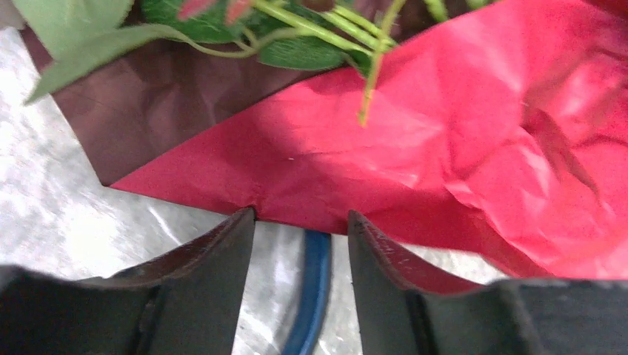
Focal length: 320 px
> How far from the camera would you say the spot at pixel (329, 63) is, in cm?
~12.8 cm
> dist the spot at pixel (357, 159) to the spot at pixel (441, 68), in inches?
~2.1 in
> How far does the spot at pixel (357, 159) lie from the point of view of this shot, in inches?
~5.7 in
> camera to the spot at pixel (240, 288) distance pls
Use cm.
~12.0 cm
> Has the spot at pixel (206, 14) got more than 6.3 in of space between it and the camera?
no
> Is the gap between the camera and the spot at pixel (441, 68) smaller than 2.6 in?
no
